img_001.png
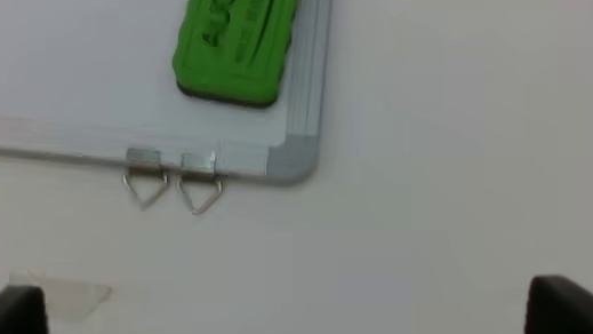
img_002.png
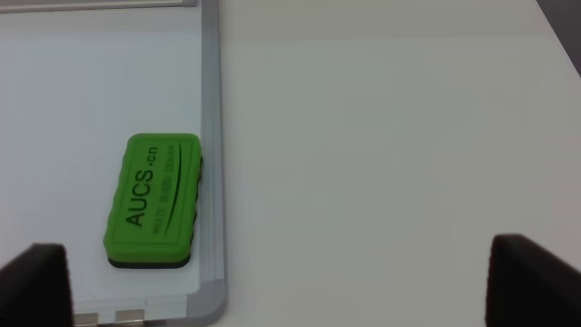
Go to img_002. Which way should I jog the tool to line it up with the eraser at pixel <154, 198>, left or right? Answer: left
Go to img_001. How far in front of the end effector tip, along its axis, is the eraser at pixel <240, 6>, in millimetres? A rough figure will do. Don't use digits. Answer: two hundred eighty-four millimetres
